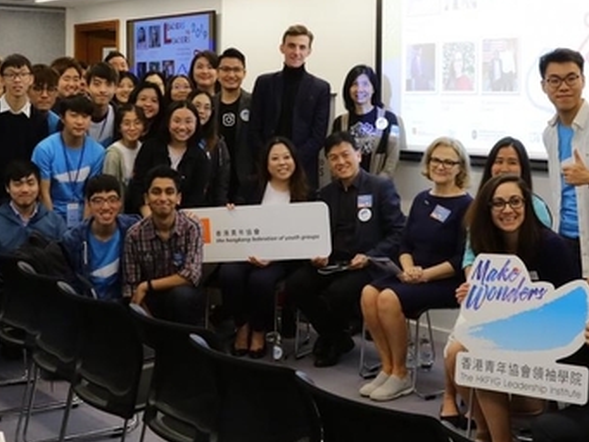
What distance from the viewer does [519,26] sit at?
6980mm

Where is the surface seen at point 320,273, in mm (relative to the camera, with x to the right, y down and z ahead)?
(153, 308, 6016)

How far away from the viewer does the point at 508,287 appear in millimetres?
3476

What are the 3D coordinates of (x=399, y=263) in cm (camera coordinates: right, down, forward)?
(59, 23, 569)

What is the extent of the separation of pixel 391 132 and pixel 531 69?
41.9 inches

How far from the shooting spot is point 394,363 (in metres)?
5.50

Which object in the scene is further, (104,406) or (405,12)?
(405,12)

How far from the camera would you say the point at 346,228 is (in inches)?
241

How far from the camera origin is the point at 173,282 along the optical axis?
5.36m

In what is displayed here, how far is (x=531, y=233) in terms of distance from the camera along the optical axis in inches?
173

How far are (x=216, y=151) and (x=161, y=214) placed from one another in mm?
1471

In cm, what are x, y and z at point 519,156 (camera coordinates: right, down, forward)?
(113, -33, 513)

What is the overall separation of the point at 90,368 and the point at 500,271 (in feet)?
5.28

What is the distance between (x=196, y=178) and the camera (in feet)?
20.9

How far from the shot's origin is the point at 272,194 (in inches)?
240

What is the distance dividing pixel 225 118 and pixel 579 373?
14.2 ft

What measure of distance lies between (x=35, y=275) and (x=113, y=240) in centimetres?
113

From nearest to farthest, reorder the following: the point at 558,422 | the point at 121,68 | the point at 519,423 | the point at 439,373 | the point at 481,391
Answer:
1. the point at 558,422
2. the point at 481,391
3. the point at 519,423
4. the point at 439,373
5. the point at 121,68

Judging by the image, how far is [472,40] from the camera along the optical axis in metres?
7.31

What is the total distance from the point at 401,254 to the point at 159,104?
85.8 inches

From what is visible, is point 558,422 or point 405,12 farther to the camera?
point 405,12

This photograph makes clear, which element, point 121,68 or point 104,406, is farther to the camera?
point 121,68

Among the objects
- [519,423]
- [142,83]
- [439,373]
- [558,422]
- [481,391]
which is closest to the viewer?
[558,422]
